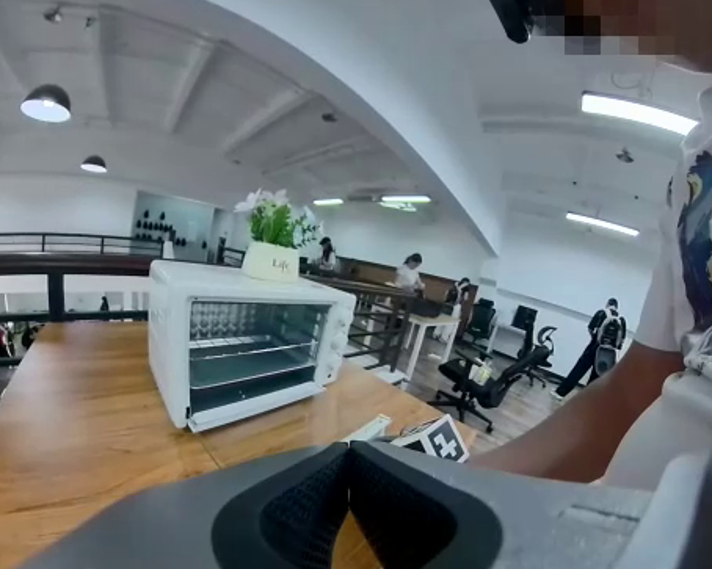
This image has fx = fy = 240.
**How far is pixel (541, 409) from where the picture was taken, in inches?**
101.5 inches

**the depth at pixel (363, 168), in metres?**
4.888 metres

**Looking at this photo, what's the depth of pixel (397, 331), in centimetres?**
285.3 centimetres

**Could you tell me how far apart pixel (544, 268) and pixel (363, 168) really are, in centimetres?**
455.7 centimetres

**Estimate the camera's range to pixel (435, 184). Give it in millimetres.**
2641 millimetres

